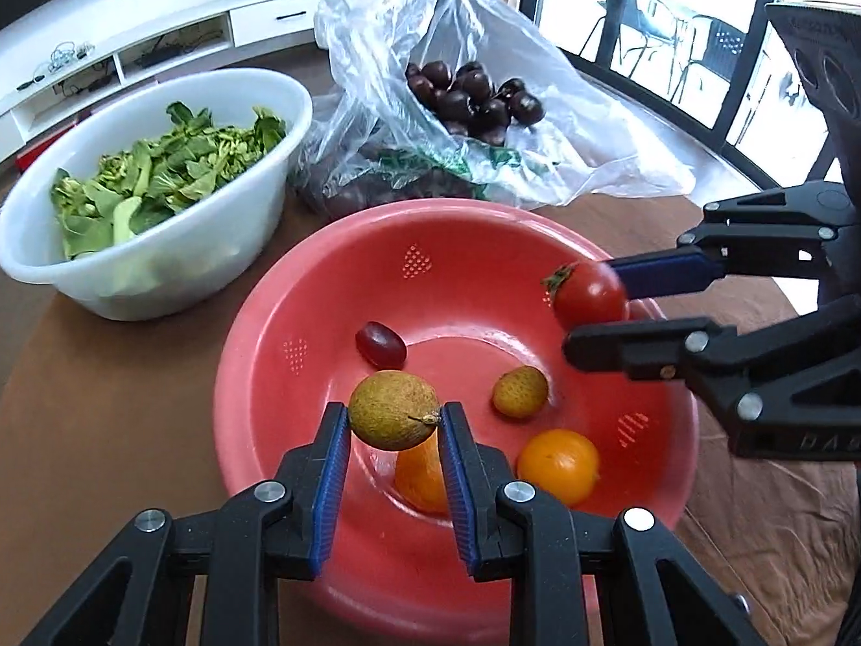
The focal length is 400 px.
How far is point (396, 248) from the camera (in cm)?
20.1
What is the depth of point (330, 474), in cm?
8.7
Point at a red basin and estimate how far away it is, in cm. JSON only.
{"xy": [289, 392], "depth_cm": 16.4}
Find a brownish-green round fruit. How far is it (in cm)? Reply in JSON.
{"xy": [394, 411], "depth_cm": 11.1}
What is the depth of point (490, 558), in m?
0.064
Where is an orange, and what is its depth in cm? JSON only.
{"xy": [558, 466], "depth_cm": 14.5}
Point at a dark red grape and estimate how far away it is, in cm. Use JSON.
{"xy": [381, 344], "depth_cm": 19.8}
